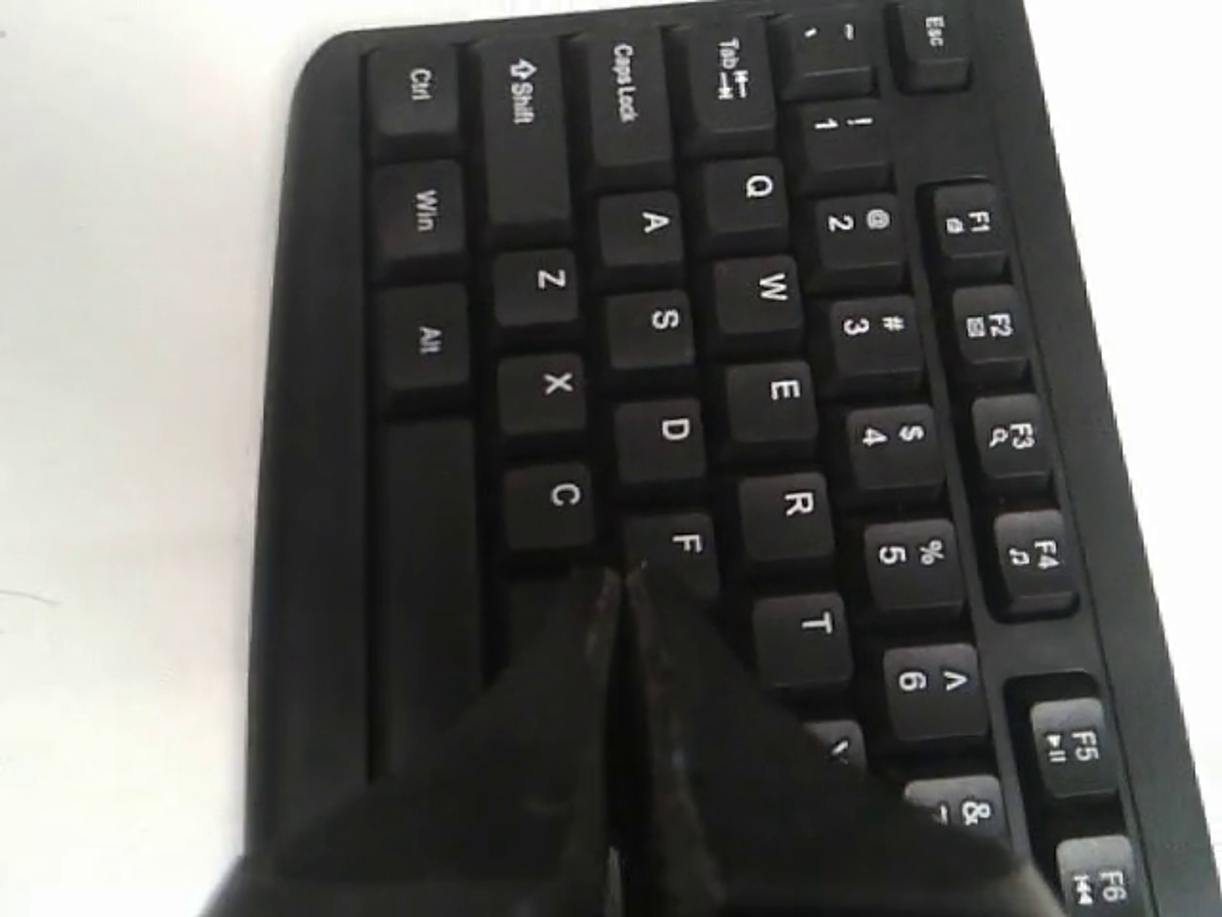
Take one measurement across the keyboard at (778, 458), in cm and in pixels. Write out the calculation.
Real span: about 14.0 cm
Edges: (264, 458), (1121, 458)
Span in pixels = 1121 - 264 = 857 px
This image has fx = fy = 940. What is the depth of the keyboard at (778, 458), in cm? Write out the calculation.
Distance = focal length * real span / span in pixels = 940 * 14.0 / 857 = 15.4 cm
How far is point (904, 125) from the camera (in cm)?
16.8
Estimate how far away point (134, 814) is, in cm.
15.3
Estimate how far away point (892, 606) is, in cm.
14.3
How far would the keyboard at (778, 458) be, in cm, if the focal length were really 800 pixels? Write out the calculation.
Distance = focal length * real span / span in pixels = 800 * 14.0 / 857 = 13.1 cm
